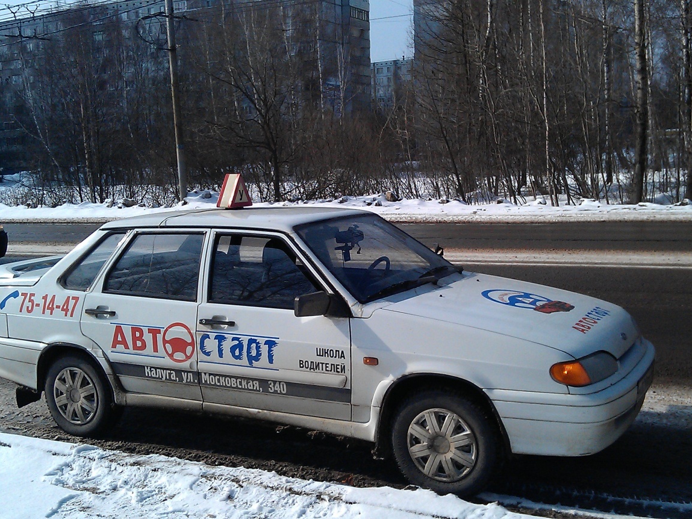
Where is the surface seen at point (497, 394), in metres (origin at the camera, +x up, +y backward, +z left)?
(-0.70, -3.42, -0.79)

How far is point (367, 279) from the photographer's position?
4213 mm

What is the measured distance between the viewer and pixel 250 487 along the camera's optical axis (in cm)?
383

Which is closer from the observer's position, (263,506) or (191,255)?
(263,506)

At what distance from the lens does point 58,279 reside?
16.2 feet

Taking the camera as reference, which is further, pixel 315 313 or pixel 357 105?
pixel 357 105

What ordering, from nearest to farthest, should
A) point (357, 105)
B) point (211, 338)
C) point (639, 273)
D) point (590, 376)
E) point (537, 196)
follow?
point (590, 376) < point (211, 338) < point (639, 273) < point (537, 196) < point (357, 105)

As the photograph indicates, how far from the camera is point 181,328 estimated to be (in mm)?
4330

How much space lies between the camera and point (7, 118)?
193 feet

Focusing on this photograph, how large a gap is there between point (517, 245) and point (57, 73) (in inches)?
1370

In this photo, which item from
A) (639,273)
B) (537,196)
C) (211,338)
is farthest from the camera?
(537,196)

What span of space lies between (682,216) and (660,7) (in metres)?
16.6

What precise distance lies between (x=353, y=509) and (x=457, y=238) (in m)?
11.3

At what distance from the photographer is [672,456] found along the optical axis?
13.3 ft

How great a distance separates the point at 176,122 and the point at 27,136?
2800 centimetres

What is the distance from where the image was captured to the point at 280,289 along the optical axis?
4.18 metres

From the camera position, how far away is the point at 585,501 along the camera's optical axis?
11.7ft

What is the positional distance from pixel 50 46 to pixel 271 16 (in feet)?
47.4

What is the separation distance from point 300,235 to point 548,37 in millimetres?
24016

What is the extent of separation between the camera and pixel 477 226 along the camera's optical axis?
16722mm

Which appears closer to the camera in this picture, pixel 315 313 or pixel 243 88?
pixel 315 313

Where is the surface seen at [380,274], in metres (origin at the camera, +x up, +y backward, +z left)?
(-0.10, -4.35, -0.23)

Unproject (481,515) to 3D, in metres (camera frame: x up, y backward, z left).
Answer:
(-1.28, -3.29, -0.68)
